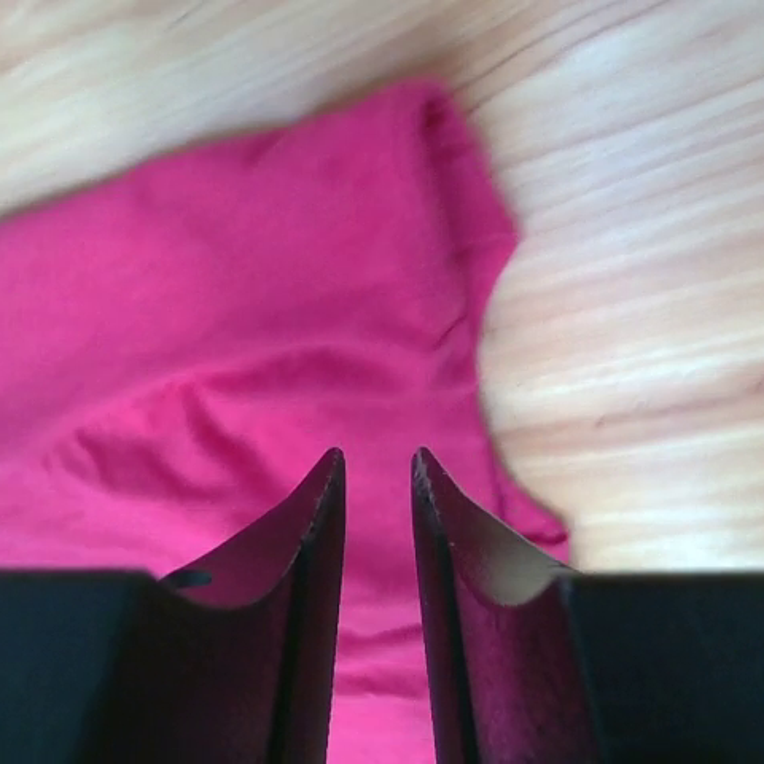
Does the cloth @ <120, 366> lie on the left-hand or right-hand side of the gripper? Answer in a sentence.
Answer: Pretty sure it's left.
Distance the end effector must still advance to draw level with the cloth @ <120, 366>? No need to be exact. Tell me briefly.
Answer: About 8 centimetres along the axis.
